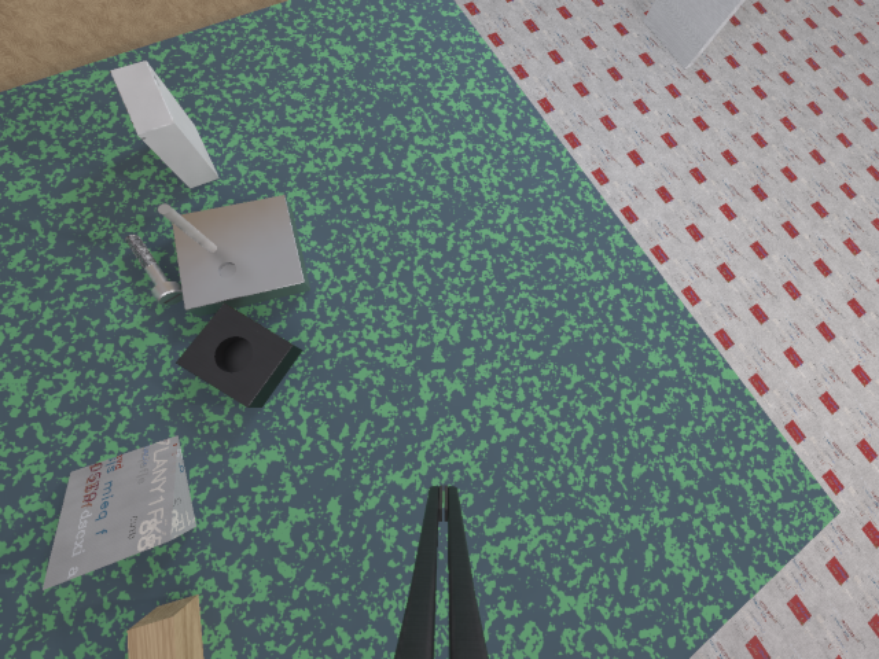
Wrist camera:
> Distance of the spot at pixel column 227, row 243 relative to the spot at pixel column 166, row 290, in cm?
6.7
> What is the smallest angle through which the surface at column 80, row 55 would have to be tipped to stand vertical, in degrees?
0
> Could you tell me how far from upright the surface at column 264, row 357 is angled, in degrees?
90
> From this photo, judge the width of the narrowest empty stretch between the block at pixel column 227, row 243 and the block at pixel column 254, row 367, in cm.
0.5
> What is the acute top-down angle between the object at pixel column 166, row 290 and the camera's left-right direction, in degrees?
52
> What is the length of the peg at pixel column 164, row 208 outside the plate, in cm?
6.6
